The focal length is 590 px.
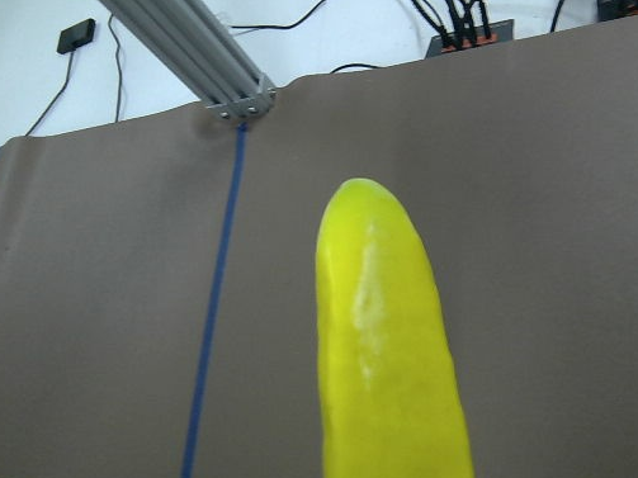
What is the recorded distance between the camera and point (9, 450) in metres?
0.57

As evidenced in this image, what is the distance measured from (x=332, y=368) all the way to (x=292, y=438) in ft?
1.05

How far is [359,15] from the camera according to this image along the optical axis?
2.446ft

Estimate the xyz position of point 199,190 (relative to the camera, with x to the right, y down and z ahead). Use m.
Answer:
(-0.119, -0.048, 0.592)

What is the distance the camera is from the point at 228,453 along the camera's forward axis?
461 millimetres

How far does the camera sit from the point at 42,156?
2.429 ft

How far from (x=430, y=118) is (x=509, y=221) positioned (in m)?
0.12

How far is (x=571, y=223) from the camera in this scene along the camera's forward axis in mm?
411

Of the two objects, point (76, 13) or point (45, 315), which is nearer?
point (45, 315)

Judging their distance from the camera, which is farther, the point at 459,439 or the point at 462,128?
the point at 462,128

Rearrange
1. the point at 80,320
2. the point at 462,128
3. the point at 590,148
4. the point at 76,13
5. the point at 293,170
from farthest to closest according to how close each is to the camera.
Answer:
the point at 76,13 → the point at 80,320 → the point at 293,170 → the point at 462,128 → the point at 590,148

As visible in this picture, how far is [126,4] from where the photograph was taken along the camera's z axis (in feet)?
1.56

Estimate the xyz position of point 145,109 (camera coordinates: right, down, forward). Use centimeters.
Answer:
(-25.2, -18.8, 86.6)

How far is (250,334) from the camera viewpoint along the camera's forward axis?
0.50 metres

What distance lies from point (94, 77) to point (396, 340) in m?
0.94

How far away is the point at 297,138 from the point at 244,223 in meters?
0.10

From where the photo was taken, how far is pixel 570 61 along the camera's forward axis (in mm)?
462

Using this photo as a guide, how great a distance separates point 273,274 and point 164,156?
0.704ft

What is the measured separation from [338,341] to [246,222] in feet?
1.34

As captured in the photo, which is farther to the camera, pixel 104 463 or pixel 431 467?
pixel 104 463

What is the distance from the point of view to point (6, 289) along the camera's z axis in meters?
0.67

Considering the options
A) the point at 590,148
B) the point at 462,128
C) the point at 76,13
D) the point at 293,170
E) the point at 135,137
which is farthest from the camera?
the point at 76,13

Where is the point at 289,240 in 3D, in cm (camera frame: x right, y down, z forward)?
(-2.5, 0.1, 51.7)
